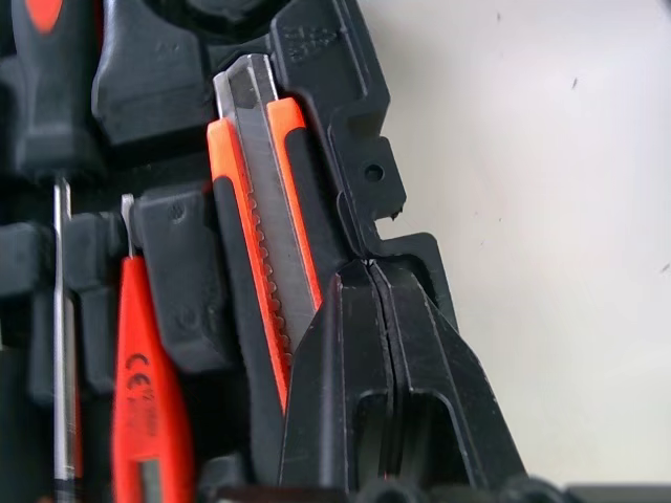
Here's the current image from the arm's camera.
Input: Could you figure out which of the spot at pixel column 592, row 103 and the utility knife at pixel column 262, row 240 is farther away? Tell me briefly.
Output: The more distant is the spot at pixel column 592, row 103.
Input: I need to know if the spot at pixel column 188, row 161 is closer than 80 millimeters to the camera.
Output: Nope.
Input: Depth to the spot at pixel column 151, row 198, please. Tell me briefly.
Output: The camera is 114 millimeters from the spot at pixel column 151, row 198.
Input: Depth estimate for the spot at pixel column 194, row 166, please. Tell me briefly.
Output: Somewhere near 129 millimeters.
